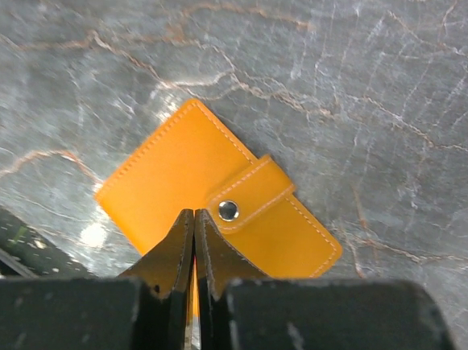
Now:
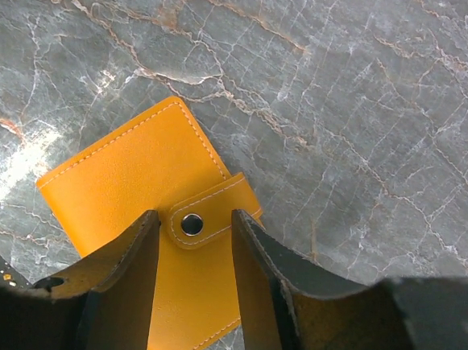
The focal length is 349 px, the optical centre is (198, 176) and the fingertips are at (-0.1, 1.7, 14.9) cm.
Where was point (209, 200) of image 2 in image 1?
[239, 185]
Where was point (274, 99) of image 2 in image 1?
[288, 79]
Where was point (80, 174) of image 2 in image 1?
[125, 183]
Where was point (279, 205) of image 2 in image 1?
[316, 178]
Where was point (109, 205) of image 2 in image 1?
[153, 206]
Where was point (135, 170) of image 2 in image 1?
[169, 170]
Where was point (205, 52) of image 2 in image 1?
[214, 54]
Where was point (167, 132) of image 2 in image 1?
[191, 132]
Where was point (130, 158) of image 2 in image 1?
[164, 161]
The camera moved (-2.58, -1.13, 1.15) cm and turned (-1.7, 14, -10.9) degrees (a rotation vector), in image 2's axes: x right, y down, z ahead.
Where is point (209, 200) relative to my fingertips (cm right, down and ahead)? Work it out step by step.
In image 1: (239, 185)
Lens distortion: small
Corrected for the turn = (239, 185) rotated by (1.7, -14, 10.9) degrees = (152, 174)
Disparity in x = 152 - 209 = -57 px
Pixels from centre = 152 - 198 = -46 px
Depth = (focal length * move right - pixels from centre * move ahead) / disparity = (349 * (-2.58) - (-46) * 1.15) / (-57) = (-900.42 - (-52.9)) / (-57) = -847.52 / (-57) = 14.9 cm
Right of the camera = (x - centre x) * depth / focal length = (209 - 198) * 14.9 / 349 = 0.5 cm
Down from the camera = (y - centre y) * depth / focal length = (200 - 176) * 14.9 / 349 = 1.0 cm
Offset = (right, down, depth) - fingertips = (0.5, 1.0, 14.9) - (-0.1, 1.7, 14.9) = (0.6, -0.7, 0.0) cm
Would closing now pinch that exact spot? maybe
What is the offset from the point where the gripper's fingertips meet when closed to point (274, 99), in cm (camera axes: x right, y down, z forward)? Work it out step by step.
In image 1: (288, 79)
Lens distortion: small
Corrected for the turn = (288, 79) rotated by (1.7, -14, 10.9) degrees = (219, 82)
Disparity in x = 219 - 274 = -55 px
Pixels from centre = 219 - 198 = 21 px
Depth = (focal length * move right - pixels from centre * move ahead) / disparity = (349 * (-2.58) - 21 * 1.15) / (-55) = (-900.42 - 24.15) / (-55) = -924.57 / (-55) = 16.8 cm
Right of the camera = (x - centre x) * depth / focal length = (274 - 198) * 16.8 / 349 = 3.7 cm
Down from the camera = (y - centre y) * depth / focal length = (99 - 176) * 16.8 / 349 = -3.7 cm
Offset = (right, down, depth) - fingertips = (3.7, -3.7, 16.8) - (-0.1, 1.7, 14.9) = (3.8, -5.4, 1.9) cm
Would closing now pinch that exact spot? no
